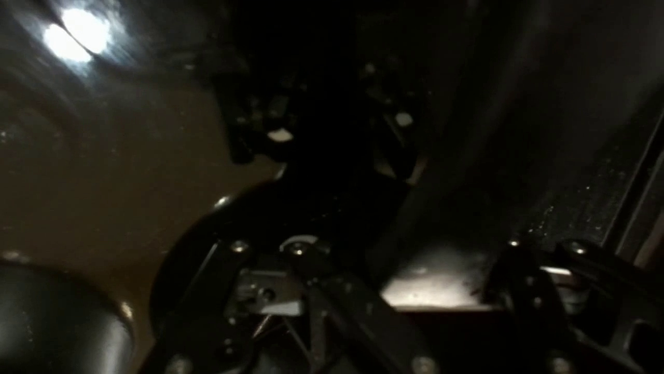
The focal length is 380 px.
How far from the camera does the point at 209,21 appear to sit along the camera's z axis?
0.129 m

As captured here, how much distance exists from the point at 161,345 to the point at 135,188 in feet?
0.305

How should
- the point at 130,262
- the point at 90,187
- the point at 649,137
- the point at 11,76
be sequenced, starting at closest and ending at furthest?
the point at 11,76 < the point at 90,187 < the point at 130,262 < the point at 649,137

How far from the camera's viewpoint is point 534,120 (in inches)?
6.98

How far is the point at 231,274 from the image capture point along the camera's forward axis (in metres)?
0.108

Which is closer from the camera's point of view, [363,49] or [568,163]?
[363,49]

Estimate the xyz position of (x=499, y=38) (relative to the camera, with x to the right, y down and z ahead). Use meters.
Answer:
(0.066, -0.060, 0.152)

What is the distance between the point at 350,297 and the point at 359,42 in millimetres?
95

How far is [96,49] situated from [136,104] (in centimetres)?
2.1

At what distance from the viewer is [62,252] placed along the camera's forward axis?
0.166 metres

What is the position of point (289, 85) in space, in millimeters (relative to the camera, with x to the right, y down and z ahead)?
(-17, -39, 146)

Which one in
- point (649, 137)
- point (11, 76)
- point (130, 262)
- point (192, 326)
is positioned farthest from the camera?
point (649, 137)

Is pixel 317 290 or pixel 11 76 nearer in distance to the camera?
pixel 317 290

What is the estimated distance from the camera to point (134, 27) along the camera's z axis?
125mm

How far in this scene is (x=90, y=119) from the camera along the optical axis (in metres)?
0.138

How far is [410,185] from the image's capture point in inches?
7.20

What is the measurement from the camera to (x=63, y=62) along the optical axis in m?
0.126

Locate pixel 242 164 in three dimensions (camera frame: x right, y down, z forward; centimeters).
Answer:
(-3.9, -1.0, 16.0)

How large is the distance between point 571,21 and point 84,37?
181 millimetres

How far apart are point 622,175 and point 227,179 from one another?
20.9 centimetres

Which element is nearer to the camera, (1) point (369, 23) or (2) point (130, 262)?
(1) point (369, 23)

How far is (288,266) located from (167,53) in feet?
0.276

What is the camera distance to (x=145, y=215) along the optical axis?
6.47 inches
